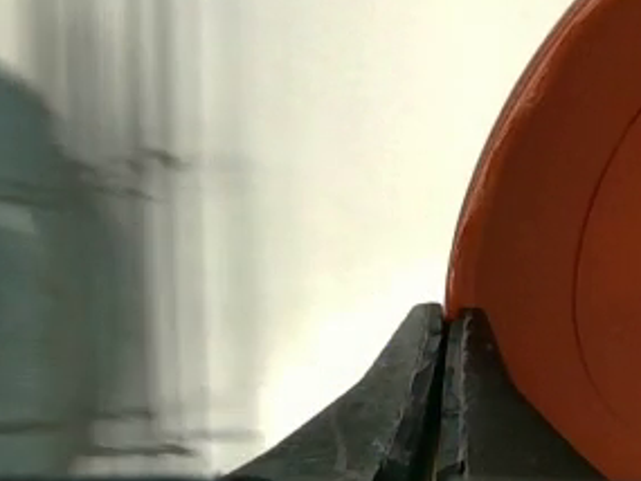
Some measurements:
Query: How much distance separates the camera from point (257,270)?
(a) 35.4 centimetres (b) 8.5 centimetres (c) 17.4 centimetres (d) 4.2 centimetres
Result: a
Query: How far away from the viewer does point (633,102) sit?
(a) 29.6 centimetres (b) 14.9 centimetres
Result: b
Query: So how far away from us is point (322,232) in this picture?
(a) 34.3 centimetres (b) 6.1 centimetres (c) 10.9 centimetres (d) 19.3 centimetres
Result: a
Query: What's the length of the vector from point (66,210) to point (257,270)?
(a) 16.3 centimetres (b) 3.4 centimetres (c) 7.5 centimetres
Result: c
Query: How far does point (417,100) lie from the point of view of this shot?
(a) 32.8 centimetres (b) 47.9 centimetres (c) 70.0 centimetres (d) 102.2 centimetres
Result: a
Query: If I'm looking through this camera, how far away is point (230,68)?
(a) 36.6 centimetres (b) 18.7 centimetres
Result: a
Query: Point (66,210) is how far from the camera?
(a) 19.3 centimetres (b) 35.6 centimetres
Result: b
